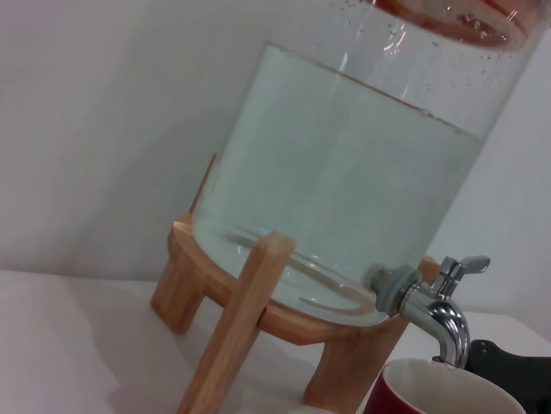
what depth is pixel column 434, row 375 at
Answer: ~275 mm.
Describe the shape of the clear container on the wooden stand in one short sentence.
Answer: The clear container is cylindrical.
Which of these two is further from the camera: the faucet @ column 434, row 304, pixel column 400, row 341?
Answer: Pixel column 400, row 341.
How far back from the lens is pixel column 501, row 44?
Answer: ~277 mm.
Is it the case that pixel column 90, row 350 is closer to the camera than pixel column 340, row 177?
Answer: No.
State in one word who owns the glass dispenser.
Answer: Unknown
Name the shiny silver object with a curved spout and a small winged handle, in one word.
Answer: Faucet
